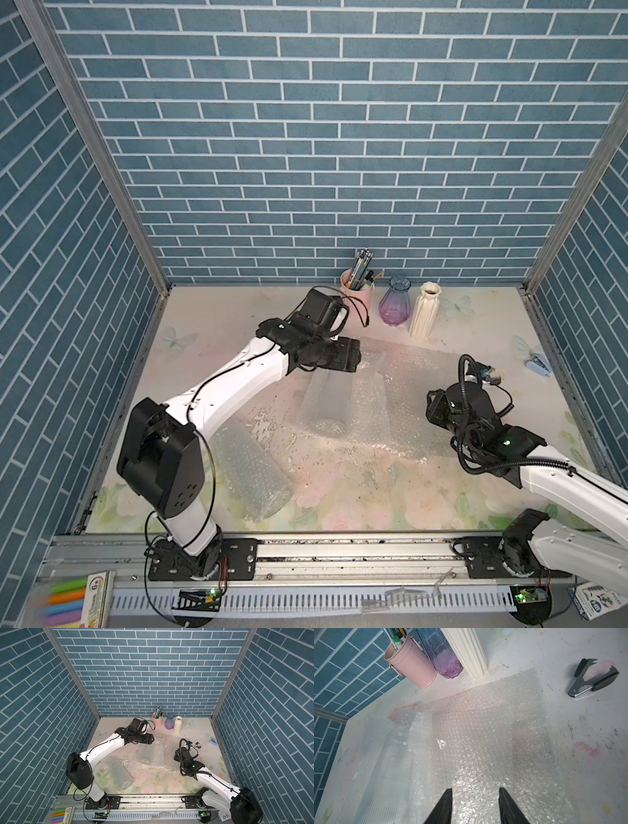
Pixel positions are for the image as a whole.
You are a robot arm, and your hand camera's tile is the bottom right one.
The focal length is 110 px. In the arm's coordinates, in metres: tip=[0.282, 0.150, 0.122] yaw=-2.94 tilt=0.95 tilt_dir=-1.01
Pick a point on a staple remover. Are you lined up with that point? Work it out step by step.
Staple remover: pixel (592, 680)
Going straight down, the gripper lands at: (501, 786)
Gap right in the image ≈ 0.165 m
Gap up in the image ≈ 0.153 m
Image right, in the arm's axes = (cos(yaw), sin(yaw)) = (cos(-2.94), sin(-2.94)) = (-0.980, -0.200)
Image up, in the arm's axes = (-sin(yaw), cos(yaw)) = (0.200, -0.980)
Move = gap right × image right + gap up × image up = 0.165 × (-0.980, -0.200) + 0.153 × (0.200, -0.980) = (-0.131, -0.183) m
New position = tip + move = (0.282, 0.150) + (-0.131, -0.183) = (0.151, -0.033) m
Length of the move = √((-0.131)² + (-0.183)²) = 0.225 m
Lined up (within 0.02 m)? 0.225 ≥ 0.02, so no
